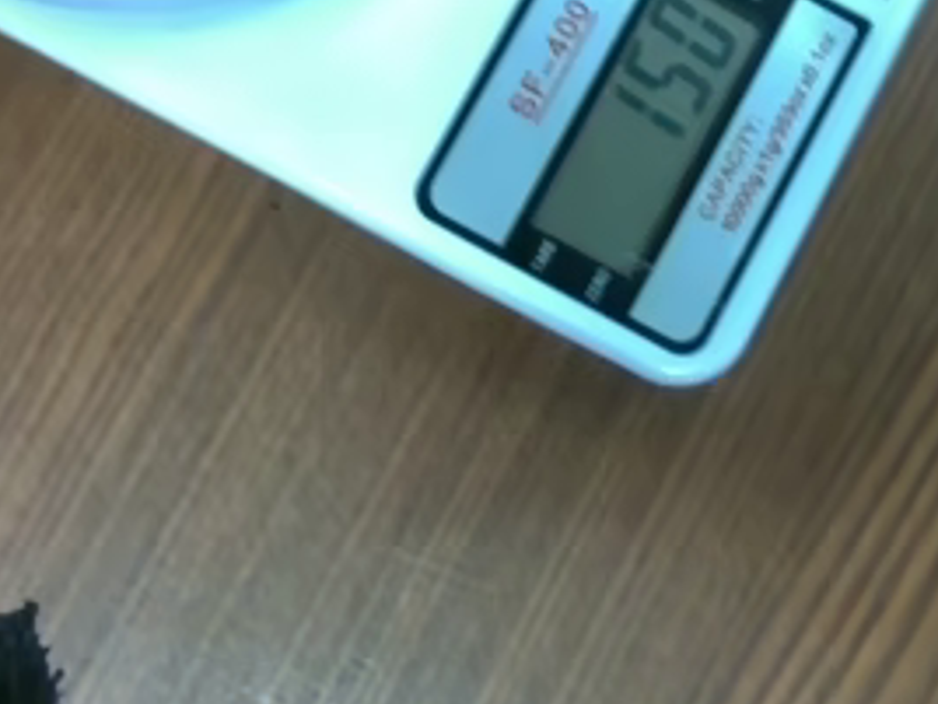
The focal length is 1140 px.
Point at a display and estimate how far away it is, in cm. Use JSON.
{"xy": [687, 50], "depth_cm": 19.9}
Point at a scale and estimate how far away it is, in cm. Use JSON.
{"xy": [530, 22], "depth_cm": 19.5}
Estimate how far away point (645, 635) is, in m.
0.211
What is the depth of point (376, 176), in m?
0.192
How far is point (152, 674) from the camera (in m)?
0.208
